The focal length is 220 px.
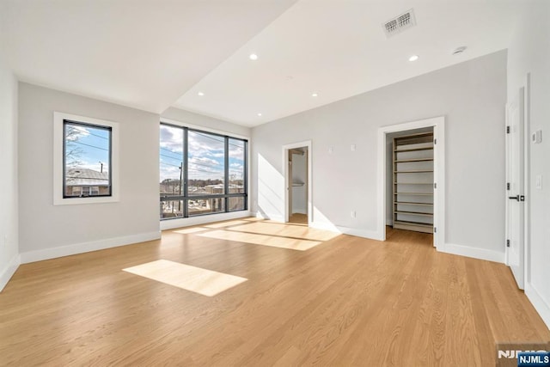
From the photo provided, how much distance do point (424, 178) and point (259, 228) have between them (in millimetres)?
3959

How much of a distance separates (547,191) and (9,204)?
535cm

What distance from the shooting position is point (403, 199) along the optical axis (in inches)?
206

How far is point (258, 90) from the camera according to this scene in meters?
4.22

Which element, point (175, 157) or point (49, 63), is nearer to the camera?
point (49, 63)

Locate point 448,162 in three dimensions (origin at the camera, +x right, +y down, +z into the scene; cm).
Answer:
(268, -33, 337)

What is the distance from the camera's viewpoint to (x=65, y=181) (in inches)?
134

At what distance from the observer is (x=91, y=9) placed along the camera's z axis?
178cm

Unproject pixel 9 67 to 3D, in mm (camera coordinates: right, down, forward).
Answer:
(-3107, -1355, 2547)

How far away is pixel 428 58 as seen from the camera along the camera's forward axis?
124 inches

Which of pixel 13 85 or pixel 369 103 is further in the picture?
pixel 369 103

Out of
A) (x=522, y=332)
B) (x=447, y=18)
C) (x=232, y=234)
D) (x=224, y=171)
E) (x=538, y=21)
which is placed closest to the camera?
(x=522, y=332)

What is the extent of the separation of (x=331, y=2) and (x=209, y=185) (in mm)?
4906

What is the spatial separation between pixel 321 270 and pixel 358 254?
2.97ft

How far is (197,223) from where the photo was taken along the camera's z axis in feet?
18.7

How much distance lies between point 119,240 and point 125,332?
9.15 ft

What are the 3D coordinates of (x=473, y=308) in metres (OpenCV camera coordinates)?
(1.70, 1.07, 1.87)

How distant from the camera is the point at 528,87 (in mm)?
2018

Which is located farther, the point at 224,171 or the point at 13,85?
the point at 224,171

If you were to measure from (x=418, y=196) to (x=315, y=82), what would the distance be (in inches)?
139

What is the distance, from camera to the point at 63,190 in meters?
3.33

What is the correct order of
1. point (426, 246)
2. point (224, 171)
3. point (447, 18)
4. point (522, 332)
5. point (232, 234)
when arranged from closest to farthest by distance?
point (522, 332) → point (447, 18) → point (426, 246) → point (232, 234) → point (224, 171)

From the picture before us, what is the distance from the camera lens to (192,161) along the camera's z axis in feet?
18.4
